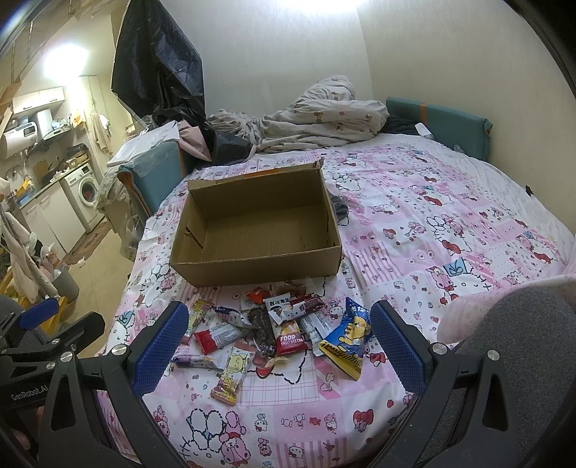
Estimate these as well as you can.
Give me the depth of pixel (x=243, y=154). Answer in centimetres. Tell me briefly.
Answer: Maybe 110.0 cm.
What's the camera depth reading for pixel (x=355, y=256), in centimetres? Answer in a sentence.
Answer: Its depth is about 40.8 cm.
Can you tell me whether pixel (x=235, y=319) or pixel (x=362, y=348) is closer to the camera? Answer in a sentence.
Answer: That's pixel (x=362, y=348).
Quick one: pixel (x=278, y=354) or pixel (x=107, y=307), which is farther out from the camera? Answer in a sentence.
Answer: It would be pixel (x=107, y=307).
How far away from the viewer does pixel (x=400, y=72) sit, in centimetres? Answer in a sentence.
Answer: It's about 107.5 cm away.
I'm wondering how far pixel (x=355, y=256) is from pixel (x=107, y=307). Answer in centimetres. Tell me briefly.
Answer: approx 144.7 cm
